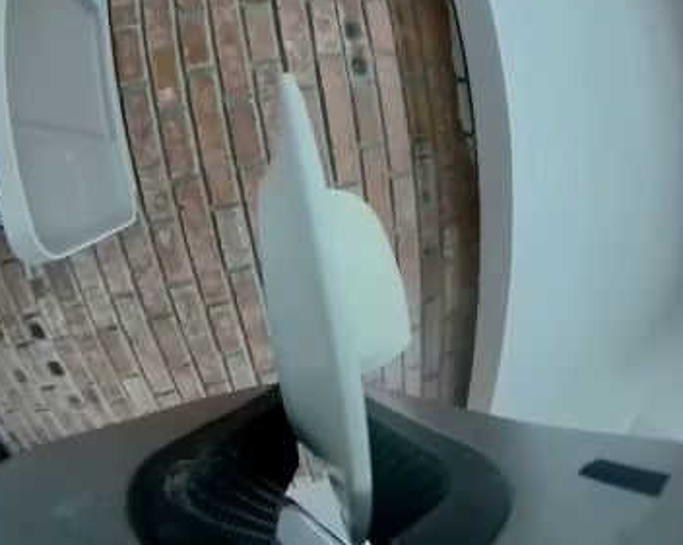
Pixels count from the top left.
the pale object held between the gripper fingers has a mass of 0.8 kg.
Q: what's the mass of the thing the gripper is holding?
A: it has a mass of 0.8 kg.
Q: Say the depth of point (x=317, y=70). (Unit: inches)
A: 18.3 inches
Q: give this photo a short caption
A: gripper holding a pale object by brickwork
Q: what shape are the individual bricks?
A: long rectangles
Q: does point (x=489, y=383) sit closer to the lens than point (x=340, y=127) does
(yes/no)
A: no
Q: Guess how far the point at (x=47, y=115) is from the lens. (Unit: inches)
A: 6.6 inches
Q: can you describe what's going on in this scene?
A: a gripper with dark, ribbed fingers is holding a thin, pale object with a rounded bulge on one side. behind it is a surface of reddish-brown bricks, with a pale container at the upper left and a smooth white surface on the right.
